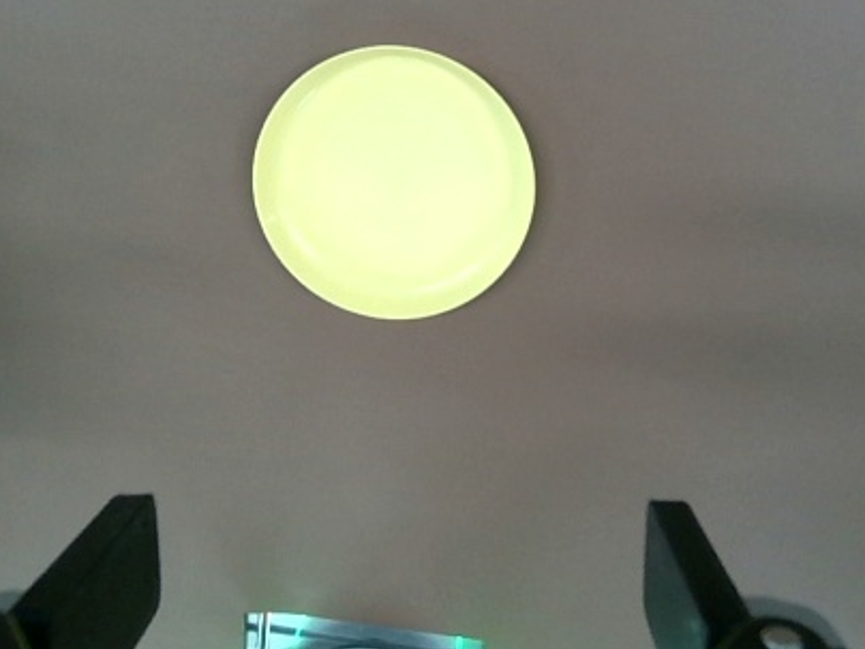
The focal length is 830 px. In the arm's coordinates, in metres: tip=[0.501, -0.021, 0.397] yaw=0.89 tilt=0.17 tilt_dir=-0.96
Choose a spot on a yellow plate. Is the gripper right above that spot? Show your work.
Yellow plate: pixel (390, 174)
Spot straight below the gripper: (470, 144)
Error right in the image ≈ -0.055 m
Error up in the image ≈ -0.020 m
Image right, in the arm's axes = (cos(yaw), sin(yaw)) = (cos(0.89), sin(0.89)) = (0.629, 0.777)
Image up, in the arm's axes = (-sin(yaw), cos(yaw)) = (-0.777, 0.629)
Move = error right · image right + error up · image up = -0.055 · (0.629, 0.777) + (-0.020) · (-0.777, 0.629) = (-0.019, -0.055) m
New position = tip + move = (0.501, -0.021) + (-0.019, -0.055) = (0.482, -0.076) m
Distance to move = √((-0.019)² + (-0.055)²) = 0.058 m
Lined up (within 0.02 m)? 0.058 ≥ 0.02, so no
